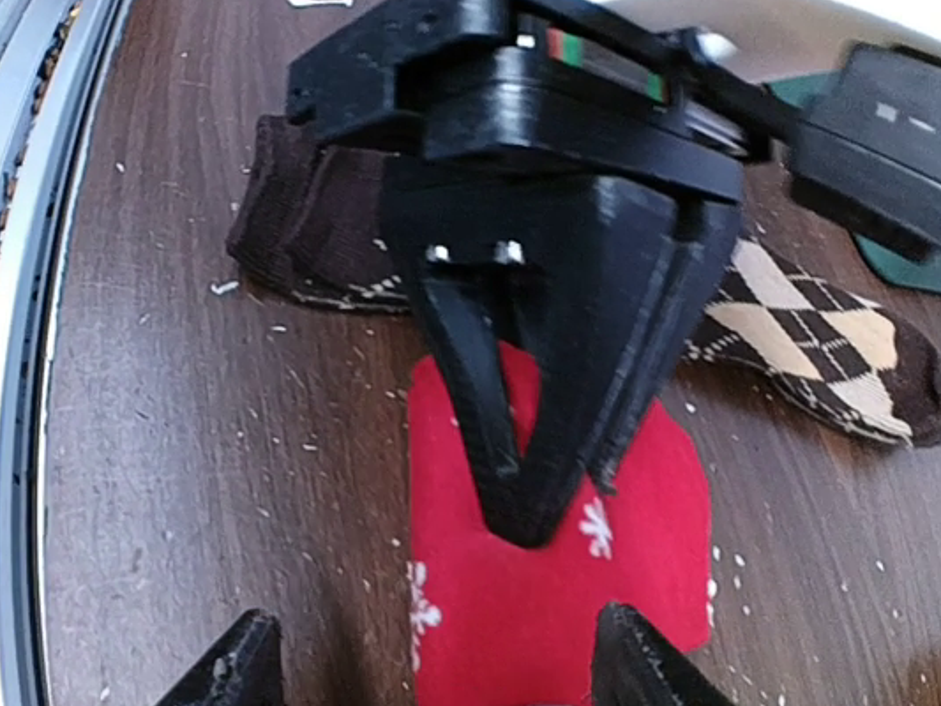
jaw tip to the brown argyle sock at (855, 366) distance (cm): 21.4
fingertips to the red sock at (502, 613) (cm): 2.5
